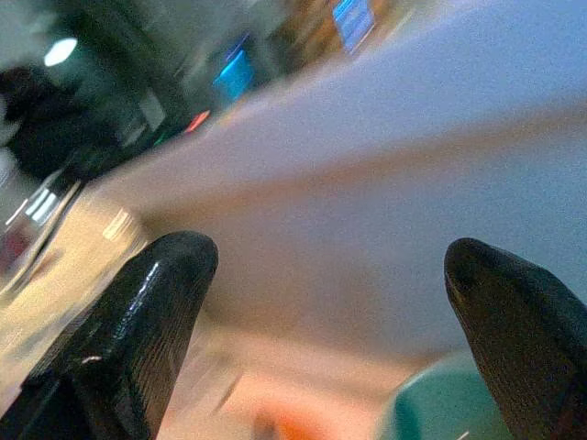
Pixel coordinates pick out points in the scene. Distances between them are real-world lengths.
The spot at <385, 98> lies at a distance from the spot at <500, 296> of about 8.1cm.
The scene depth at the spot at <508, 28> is 10.0cm.
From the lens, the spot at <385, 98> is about 13.1cm away.
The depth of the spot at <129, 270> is 7.2cm.
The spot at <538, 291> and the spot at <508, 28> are 7.3cm apart.
